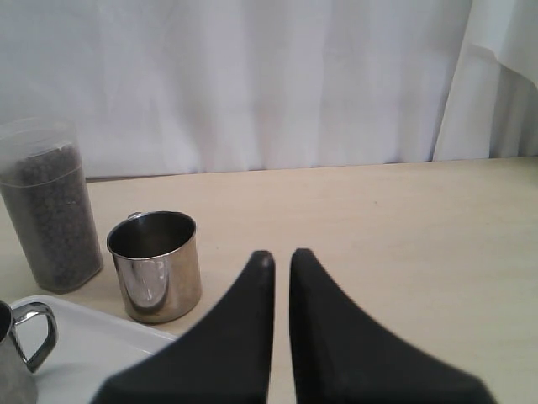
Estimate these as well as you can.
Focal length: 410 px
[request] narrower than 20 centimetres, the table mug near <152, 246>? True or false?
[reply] True
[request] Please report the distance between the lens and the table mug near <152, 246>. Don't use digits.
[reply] Forty-four centimetres
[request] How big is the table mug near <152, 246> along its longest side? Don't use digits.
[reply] Eleven centimetres
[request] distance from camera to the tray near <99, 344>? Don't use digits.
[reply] Thirty-eight centimetres
